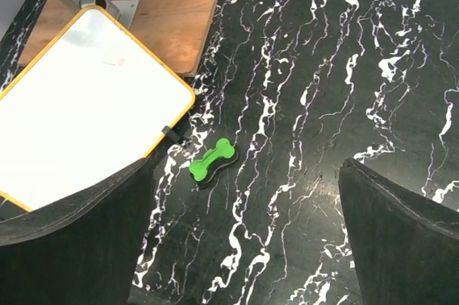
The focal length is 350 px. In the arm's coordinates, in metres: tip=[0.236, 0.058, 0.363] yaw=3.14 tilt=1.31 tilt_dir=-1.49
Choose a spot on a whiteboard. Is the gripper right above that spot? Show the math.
Whiteboard: pixel (80, 114)
Going straight down, the gripper lands at: (322, 237)
Gap right in the picture ≈ -0.325 m
Gap up in the picture ≈ 0.175 m
Picture right, in the arm's axes = (cos(yaw), sin(yaw)) = (cos(3.14), sin(3.14)) = (-1.000, 0.002)
Picture up, in the arm's axes = (-sin(yaw), cos(yaw)) = (-0.002, -1.000)
Move = gap right * picture right + gap up * picture up = -0.325 * (-1.000, 0.002) + 0.175 * (-0.002, -1.000) = (0.325, -0.176) m
New position = tip + move = (0.236, 0.058) + (0.325, -0.176) = (0.561, -0.118) m
Length of the move = sqrt(0.325^2 + (-0.176)^2) = 0.370 m
Lined up (within 0.02 m)? 0.370 >= 0.02, so no
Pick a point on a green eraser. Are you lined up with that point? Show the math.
Green eraser: pixel (220, 155)
Going straight down, the gripper lands at: (322, 237)
Gap right in the picture ≈ -0.135 m
Gap up in the picture ≈ 0.119 m
Picture right, in the arm's axes = (cos(yaw), sin(yaw)) = (cos(3.14), sin(3.14)) = (-1.000, 0.002)
Picture up, in the arm's axes = (-sin(yaw), cos(yaw)) = (-0.002, -1.000)
Move = gap right * picture right + gap up * picture up = -0.135 * (-1.000, 0.002) + 0.119 * (-0.002, -1.000) = (0.135, -0.119) m
New position = tip + move = (0.236, 0.058) + (0.135, -0.119) = (0.371, -0.061) m
Length of the move = sqrt(0.135^2 + (-0.119)^2) = 0.180 m
Lined up (within 0.02 m)? 0.180 >= 0.02, so no
